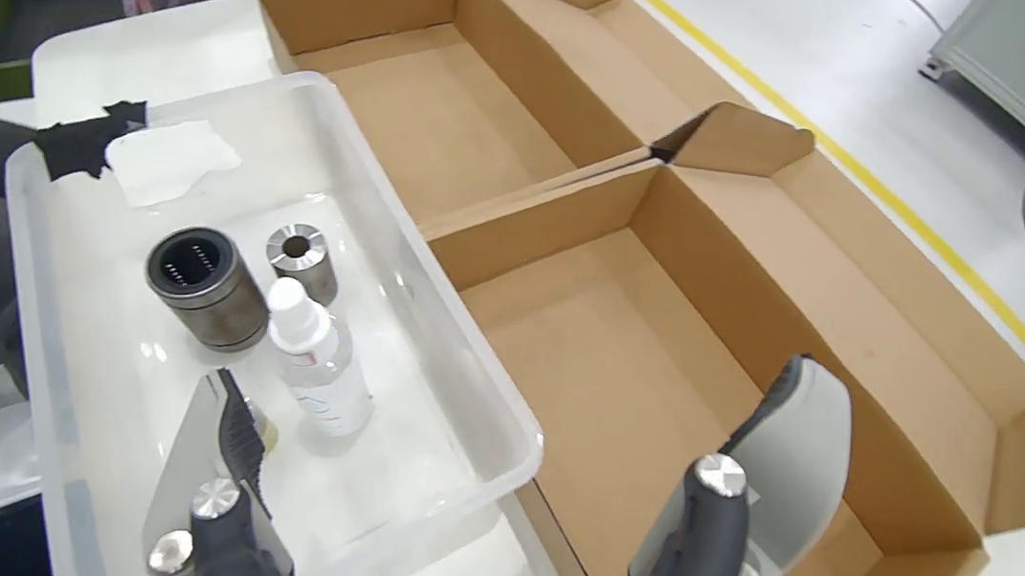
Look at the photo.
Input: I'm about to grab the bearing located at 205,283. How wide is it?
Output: I'd say 4.9 cm.
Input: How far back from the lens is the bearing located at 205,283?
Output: Around 25.6 cm.
